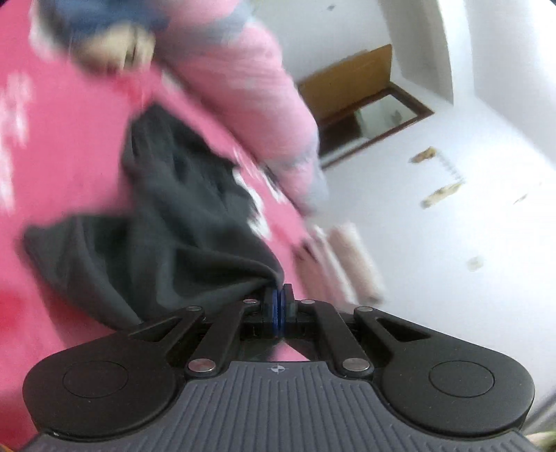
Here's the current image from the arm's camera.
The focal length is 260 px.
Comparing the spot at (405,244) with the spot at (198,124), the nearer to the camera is the spot at (198,124).
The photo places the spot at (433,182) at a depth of 1.8 m.
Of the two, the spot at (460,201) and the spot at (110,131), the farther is the spot at (460,201).
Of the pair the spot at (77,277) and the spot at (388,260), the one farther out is the spot at (388,260).
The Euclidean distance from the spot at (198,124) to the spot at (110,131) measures 0.4 m.
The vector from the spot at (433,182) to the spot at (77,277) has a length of 2.1 m.
